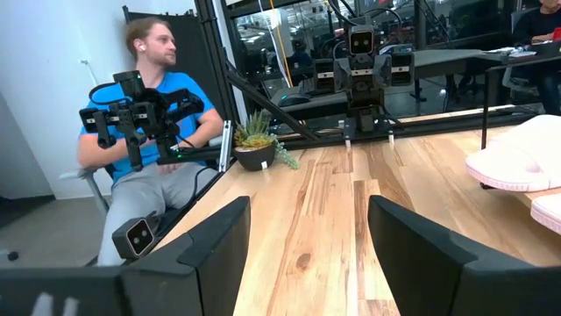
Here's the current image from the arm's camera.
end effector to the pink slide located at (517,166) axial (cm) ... 23.7
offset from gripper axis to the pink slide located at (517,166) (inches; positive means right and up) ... +11.1, -3.1
